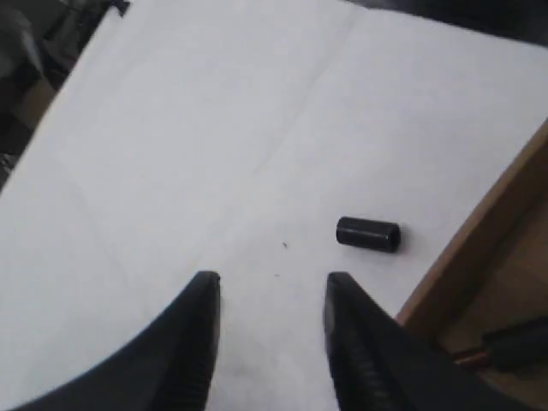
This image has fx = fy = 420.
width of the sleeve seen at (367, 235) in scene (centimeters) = 1.7
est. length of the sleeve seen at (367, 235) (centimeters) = 3.8
